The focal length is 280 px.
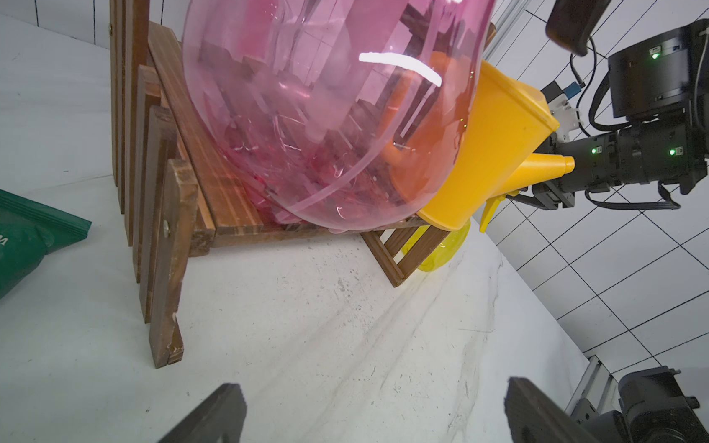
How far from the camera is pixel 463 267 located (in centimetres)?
56.2

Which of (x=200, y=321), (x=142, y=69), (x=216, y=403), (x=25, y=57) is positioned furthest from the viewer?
(x=25, y=57)

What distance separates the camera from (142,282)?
0.698ft

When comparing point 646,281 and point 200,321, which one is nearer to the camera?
point 200,321

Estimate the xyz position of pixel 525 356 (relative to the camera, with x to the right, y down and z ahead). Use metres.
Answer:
(0.294, 0.218, 0.473)

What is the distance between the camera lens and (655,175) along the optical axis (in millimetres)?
257

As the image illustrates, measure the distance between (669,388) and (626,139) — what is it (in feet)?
0.975

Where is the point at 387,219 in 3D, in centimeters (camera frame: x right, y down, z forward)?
(1.9, -0.1, 16.0)

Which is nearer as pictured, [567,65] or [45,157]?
[45,157]

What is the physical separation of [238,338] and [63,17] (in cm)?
48.8

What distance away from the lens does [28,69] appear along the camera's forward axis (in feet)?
1.044

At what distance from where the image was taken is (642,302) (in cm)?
56.2

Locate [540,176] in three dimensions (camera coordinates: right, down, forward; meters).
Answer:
(0.174, -0.039, 0.262)

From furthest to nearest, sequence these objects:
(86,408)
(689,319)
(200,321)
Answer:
(689,319)
(200,321)
(86,408)

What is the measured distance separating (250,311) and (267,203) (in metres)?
0.149

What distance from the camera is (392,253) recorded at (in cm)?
38.9

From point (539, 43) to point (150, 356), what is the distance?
907mm

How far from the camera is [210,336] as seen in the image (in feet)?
0.778

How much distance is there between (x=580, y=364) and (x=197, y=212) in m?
0.736

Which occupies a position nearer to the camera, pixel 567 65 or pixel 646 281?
pixel 646 281

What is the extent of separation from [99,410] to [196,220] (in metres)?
0.142

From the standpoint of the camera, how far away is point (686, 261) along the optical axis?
51.7 cm

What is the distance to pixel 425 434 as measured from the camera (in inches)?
11.15
